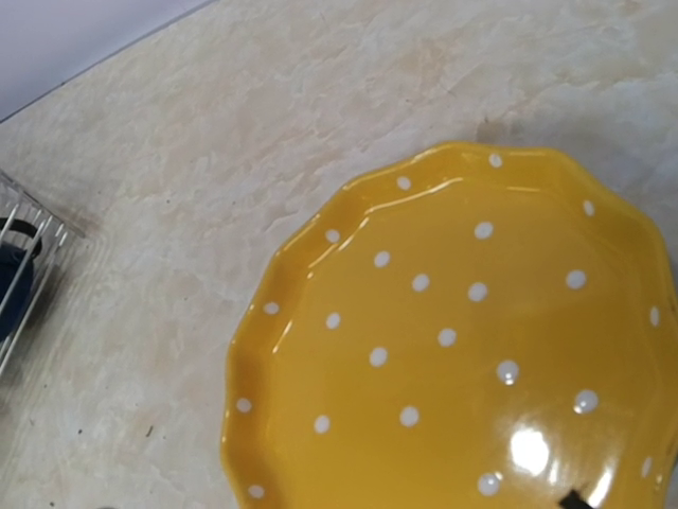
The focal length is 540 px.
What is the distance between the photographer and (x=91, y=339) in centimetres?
39.4

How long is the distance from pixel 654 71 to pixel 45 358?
480 millimetres

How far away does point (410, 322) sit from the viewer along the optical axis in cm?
22.0

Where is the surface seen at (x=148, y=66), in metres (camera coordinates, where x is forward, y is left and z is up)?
(0.513, 0.187, 0.191)

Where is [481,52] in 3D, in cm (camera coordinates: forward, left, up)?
(30.8, -8.9, 12.2)

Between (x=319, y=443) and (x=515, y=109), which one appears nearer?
(x=319, y=443)

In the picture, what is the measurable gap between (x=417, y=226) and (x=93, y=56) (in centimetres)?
56.7

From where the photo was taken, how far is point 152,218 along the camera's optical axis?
1.346 ft

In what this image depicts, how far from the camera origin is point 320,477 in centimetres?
21.5

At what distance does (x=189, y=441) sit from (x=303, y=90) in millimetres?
247

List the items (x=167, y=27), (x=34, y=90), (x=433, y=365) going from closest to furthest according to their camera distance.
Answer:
(x=433, y=365) → (x=167, y=27) → (x=34, y=90)

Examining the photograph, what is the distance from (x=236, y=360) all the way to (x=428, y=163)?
126 mm

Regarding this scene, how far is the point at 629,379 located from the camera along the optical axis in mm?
162

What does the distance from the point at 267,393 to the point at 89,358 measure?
0.209 meters

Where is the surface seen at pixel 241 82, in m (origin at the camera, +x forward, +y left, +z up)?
(0.419, 0.074, 0.138)

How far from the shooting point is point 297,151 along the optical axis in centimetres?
35.5

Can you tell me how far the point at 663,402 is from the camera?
0.491ft

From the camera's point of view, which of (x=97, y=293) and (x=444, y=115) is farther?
(x=97, y=293)

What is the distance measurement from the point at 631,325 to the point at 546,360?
0.032 meters

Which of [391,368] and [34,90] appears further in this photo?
[34,90]

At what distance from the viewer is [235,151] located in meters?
0.388

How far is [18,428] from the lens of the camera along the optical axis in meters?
0.406

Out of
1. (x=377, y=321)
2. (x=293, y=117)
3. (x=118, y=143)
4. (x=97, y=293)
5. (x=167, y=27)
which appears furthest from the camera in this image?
(x=167, y=27)
